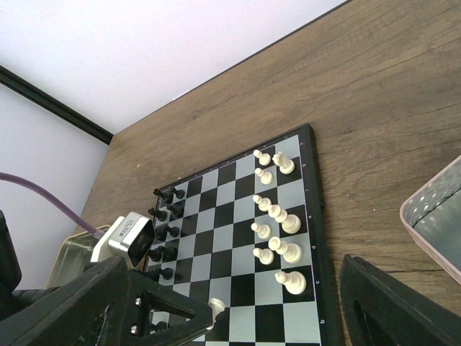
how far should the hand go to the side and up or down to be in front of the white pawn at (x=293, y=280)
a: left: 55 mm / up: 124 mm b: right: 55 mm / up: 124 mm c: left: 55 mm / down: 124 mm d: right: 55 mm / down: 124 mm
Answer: d
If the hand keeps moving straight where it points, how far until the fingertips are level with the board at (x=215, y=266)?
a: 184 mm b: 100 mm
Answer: a
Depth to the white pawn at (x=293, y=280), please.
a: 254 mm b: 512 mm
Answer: a
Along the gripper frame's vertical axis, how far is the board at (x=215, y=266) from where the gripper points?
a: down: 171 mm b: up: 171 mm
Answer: a
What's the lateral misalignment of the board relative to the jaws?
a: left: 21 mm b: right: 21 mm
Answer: a
